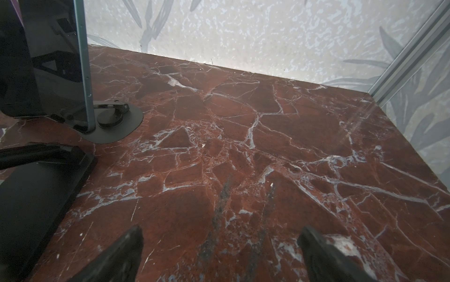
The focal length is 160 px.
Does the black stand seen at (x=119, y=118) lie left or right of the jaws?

Left

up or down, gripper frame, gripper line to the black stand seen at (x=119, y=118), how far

Up by 0.012 m

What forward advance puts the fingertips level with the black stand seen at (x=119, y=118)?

0.165 m

